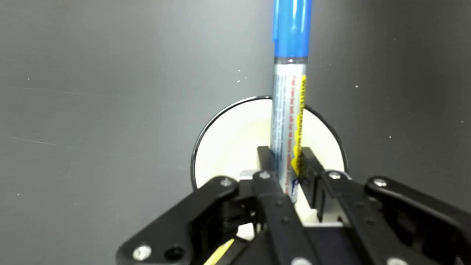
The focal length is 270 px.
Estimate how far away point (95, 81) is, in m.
0.296
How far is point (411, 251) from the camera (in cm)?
7.5
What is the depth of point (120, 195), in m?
0.251
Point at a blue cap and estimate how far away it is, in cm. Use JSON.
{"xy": [291, 13], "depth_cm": 13.6}
